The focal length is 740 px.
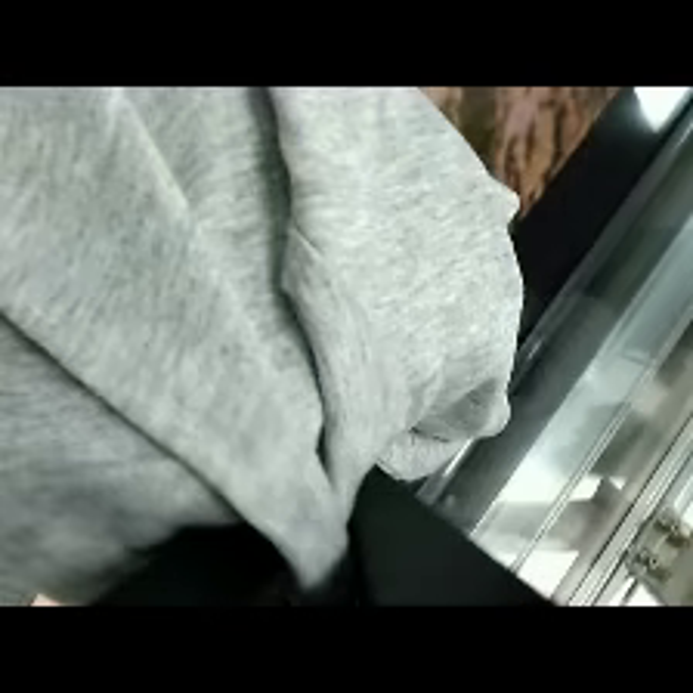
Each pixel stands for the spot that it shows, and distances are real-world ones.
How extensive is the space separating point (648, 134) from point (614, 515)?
0.635 feet

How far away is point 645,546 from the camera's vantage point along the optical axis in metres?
0.38

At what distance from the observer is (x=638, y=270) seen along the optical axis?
36.8 centimetres

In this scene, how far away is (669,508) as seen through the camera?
0.39 metres

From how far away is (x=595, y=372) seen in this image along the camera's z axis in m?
0.36

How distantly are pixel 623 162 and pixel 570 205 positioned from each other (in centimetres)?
3.8

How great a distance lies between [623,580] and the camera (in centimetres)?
38.4

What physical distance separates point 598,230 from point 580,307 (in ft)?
0.13

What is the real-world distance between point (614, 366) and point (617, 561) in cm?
10.4

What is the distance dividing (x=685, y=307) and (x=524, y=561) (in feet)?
0.51

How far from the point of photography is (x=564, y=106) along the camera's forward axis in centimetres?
32.0

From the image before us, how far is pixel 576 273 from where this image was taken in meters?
0.36

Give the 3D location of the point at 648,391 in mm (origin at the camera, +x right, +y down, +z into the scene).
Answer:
(167, 17, 382)

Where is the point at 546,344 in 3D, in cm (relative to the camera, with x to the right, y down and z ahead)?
(10.7, -0.6, 35.7)

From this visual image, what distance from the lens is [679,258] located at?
1.217 feet

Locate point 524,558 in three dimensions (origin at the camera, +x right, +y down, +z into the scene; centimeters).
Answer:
(9.8, 9.7, 36.1)

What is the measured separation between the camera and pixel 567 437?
1.173 ft

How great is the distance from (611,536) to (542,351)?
112 millimetres
